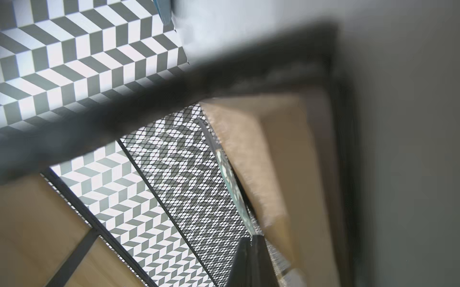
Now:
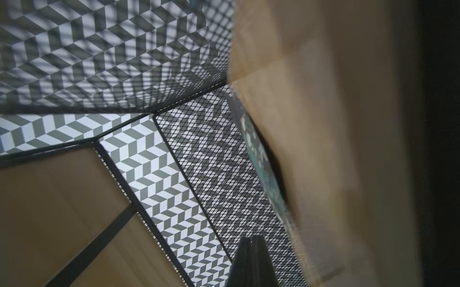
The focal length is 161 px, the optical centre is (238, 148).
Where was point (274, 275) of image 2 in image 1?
on the gripper
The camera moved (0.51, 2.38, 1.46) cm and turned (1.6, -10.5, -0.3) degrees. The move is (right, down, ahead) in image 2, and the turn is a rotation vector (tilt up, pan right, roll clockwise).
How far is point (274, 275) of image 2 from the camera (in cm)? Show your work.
Match in image 1: it moves with the camera, so can't triangulate
Depth by eye ≈ 6.0 cm
